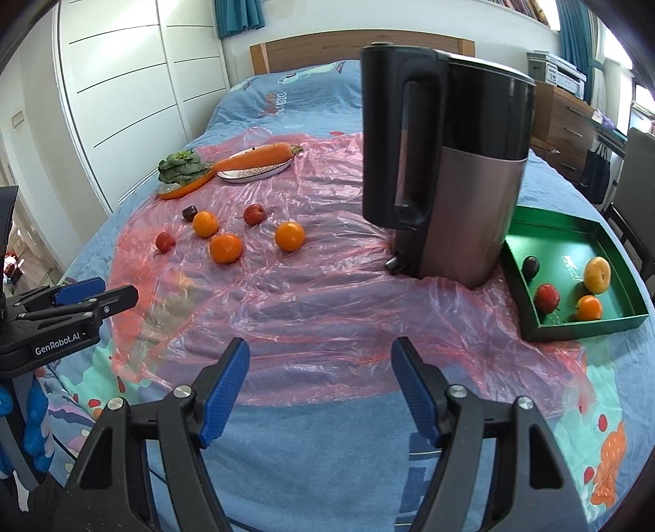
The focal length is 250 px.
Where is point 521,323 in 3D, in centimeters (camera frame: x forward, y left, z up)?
(20.1, -21.4, -5.1)

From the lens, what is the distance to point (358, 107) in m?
0.91

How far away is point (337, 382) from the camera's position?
0.659 feet

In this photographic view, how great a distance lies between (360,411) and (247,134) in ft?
2.40

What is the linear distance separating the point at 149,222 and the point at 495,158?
0.58 meters

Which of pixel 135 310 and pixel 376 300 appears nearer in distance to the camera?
pixel 376 300

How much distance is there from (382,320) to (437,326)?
5.2 centimetres

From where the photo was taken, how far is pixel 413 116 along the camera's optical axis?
0.538 ft

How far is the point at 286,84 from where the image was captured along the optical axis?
1.01 metres

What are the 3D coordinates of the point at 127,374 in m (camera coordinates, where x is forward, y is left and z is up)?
(0.213, 0.224, -0.116)

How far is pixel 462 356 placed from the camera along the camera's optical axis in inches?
7.40

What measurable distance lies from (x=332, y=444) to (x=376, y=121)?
0.23 meters

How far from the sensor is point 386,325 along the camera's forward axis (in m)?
0.23

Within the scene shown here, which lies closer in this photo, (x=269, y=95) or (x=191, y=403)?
(x=191, y=403)

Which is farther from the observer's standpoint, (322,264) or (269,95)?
(269,95)

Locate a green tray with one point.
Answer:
(573,323)

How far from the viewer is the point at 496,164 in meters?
0.15

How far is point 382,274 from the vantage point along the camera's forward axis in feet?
0.89

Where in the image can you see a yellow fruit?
(597, 274)
